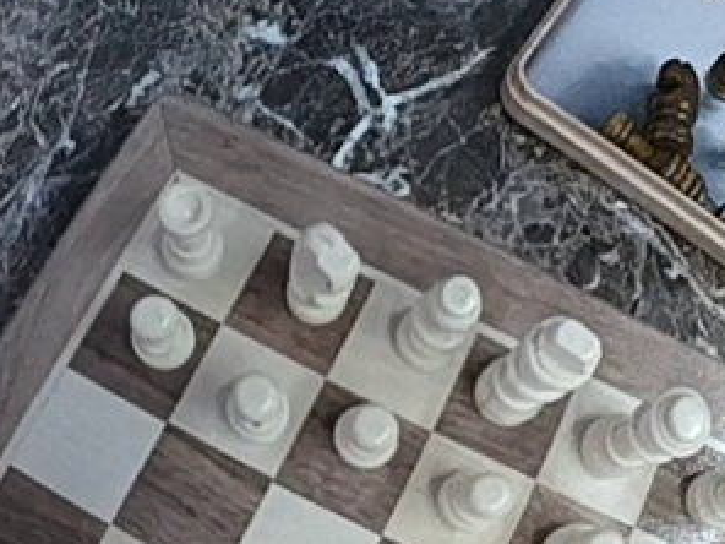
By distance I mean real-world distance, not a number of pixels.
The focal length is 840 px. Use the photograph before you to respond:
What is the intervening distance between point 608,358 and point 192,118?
136 millimetres

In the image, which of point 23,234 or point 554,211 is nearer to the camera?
point 23,234

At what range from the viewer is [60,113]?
0.856 ft

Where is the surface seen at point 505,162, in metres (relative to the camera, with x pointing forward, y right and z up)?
(0.271, 0.047, 0.035)

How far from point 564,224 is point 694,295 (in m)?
0.050

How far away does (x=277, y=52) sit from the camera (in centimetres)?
27.6

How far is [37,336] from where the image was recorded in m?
0.211

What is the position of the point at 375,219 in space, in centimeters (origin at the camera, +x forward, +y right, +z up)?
(23.2, 0.4, 1.5)

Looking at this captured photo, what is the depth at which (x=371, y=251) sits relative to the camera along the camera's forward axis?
0.229m

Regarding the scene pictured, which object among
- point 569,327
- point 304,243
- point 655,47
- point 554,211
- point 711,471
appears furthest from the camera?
point 655,47

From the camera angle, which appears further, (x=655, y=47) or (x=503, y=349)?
(x=655, y=47)

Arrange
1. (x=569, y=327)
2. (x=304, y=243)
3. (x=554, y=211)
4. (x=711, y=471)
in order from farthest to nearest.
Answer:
(x=554, y=211) > (x=711, y=471) > (x=304, y=243) > (x=569, y=327)

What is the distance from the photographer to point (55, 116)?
0.853 ft

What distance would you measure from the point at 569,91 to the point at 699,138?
5.1 centimetres

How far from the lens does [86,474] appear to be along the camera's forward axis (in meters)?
0.201

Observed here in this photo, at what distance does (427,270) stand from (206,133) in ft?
0.242

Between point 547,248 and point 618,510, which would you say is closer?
point 618,510

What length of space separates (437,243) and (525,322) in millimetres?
32

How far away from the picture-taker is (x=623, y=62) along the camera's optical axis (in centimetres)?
28.8

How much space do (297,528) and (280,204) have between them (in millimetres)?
87

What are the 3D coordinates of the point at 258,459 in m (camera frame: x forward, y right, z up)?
(0.208, -0.026, -0.047)

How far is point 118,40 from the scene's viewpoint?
272 mm

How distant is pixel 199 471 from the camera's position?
205 millimetres
